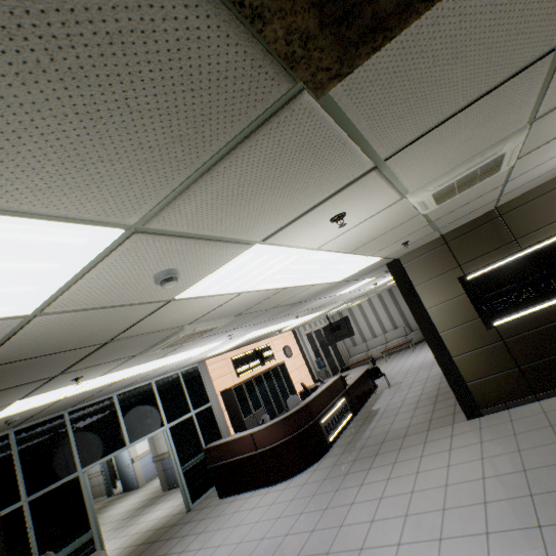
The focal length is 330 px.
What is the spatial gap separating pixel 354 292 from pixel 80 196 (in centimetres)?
977

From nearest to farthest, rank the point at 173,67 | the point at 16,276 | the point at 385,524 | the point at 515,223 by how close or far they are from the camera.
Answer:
the point at 173,67
the point at 16,276
the point at 385,524
the point at 515,223

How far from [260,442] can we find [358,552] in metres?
3.82

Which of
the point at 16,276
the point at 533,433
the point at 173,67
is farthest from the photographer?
the point at 533,433

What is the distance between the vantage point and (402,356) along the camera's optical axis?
1568cm

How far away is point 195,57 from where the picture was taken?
2.78ft

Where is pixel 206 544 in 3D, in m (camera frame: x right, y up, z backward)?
(-1.27, -4.79, -6.30)

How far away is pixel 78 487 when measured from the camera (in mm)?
7020

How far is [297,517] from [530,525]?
11.7 ft

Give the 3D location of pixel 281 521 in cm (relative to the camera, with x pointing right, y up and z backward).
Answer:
(8, -409, -577)

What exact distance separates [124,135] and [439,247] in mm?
6366

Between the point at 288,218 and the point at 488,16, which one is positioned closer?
the point at 488,16

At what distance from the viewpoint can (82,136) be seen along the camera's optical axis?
95 centimetres

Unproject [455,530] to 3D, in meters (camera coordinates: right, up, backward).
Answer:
(1.97, -2.78, -3.67)

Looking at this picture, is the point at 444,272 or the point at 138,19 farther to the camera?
the point at 444,272

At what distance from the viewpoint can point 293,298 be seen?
588cm

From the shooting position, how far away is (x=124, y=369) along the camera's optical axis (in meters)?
5.44

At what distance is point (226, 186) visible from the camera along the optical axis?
1506mm

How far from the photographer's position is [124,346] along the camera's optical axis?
152 inches

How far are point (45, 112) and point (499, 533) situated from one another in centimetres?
483

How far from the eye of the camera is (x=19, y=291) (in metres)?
1.68

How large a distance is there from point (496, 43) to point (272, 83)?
1013 millimetres

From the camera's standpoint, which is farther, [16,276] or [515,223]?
[515,223]
